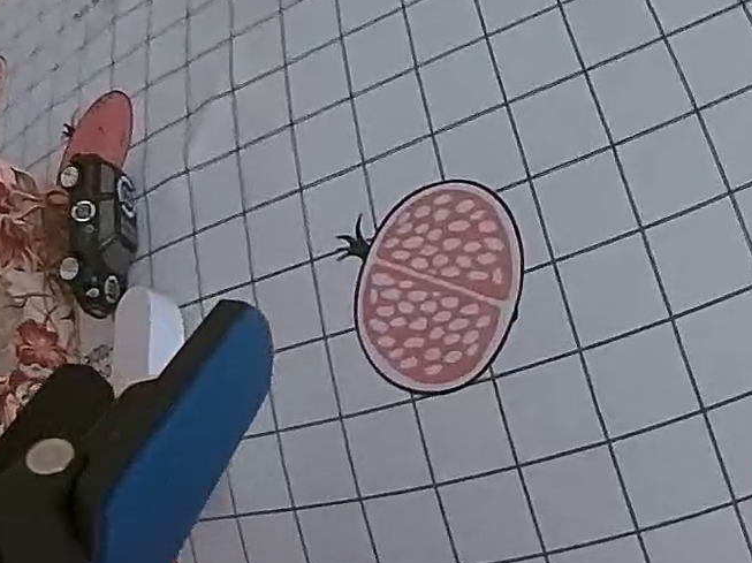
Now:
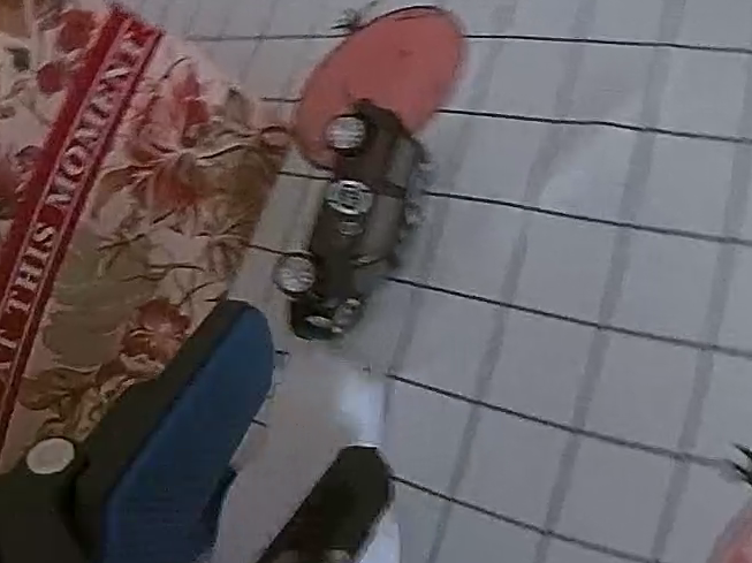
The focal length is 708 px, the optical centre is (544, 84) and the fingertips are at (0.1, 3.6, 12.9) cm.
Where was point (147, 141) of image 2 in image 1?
out of view
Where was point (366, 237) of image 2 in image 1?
[100, 229]
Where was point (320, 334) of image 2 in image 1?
[101, 305]
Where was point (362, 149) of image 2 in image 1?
[80, 181]
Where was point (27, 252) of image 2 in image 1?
out of view
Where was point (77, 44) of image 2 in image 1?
out of view
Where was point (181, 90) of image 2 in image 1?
out of view
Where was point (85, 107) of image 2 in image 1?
out of view
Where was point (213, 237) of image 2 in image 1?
[46, 272]
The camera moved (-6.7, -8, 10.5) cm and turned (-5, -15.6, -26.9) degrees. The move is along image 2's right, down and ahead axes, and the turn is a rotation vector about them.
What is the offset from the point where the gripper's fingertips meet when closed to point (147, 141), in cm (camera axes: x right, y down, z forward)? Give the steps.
Same point in image 1: out of view, so can't triangulate
Estimated depth ≈ 18.6 cm
Right of the camera ≈ -11.8 cm
Down from the camera ≈ 1.7 cm
From the fingertips = (right, down, depth) − fingertips = (-11.8, 1.7, 18.6) − (0.1, 3.6, 12.9) = (-11.9, -1.9, 5.7) cm
Between the fingers? no
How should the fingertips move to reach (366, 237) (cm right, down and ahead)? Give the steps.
Same point in image 1: (100, 229)
Lens distortion: too large to triangulate
Estimated depth ≈ 19.3 cm
Right of the camera ≈ -5.0 cm
Down from the camera ≈ 4.3 cm
From the fingertips = (right, down, depth) − fingertips = (-5.0, 4.3, 19.3) − (0.1, 3.6, 12.9) = (-5.1, 0.7, 6.4) cm
Between the fingers? no
